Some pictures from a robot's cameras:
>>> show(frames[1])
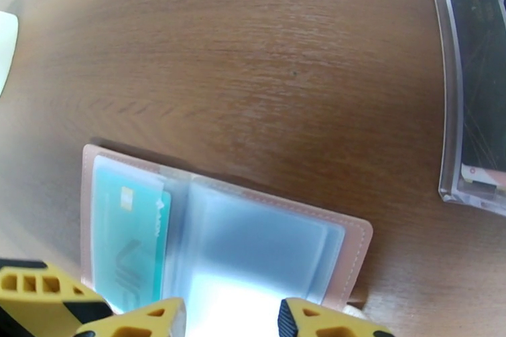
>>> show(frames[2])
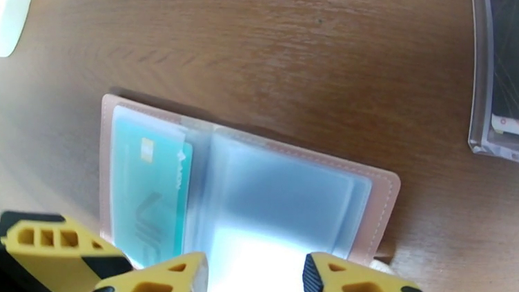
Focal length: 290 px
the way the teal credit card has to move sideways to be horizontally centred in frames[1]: right.
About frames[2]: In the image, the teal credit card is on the left.
